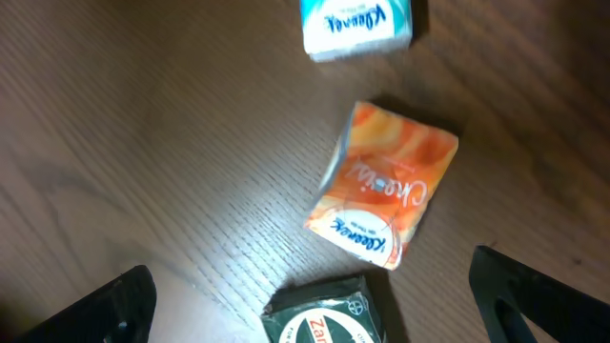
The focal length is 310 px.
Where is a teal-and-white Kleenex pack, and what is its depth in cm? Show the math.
Location: (357, 28)
Opposite edges: (303, 30), (412, 30)
Span in the image = 412 - 303 = 109 px
True span: about 5.2 cm
Distance = focal length * true span / span in the image = 310 * 5.2 / 109 = 14.8 cm
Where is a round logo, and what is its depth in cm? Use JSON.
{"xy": [329, 312], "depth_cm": 16.7}
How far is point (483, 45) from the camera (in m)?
0.158
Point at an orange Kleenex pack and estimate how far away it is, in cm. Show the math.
Location: (386, 186)
Opposite edges: (348, 252), (409, 119)
Span in the image = sqrt((409 - 348)^2 + (252 - 119)^2) = 146 px
True span: about 7.2 cm
Distance = focal length * true span / span in the image = 310 * 7.2 / 146 = 15.3 cm
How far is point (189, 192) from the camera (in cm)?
21.1
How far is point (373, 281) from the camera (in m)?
0.183
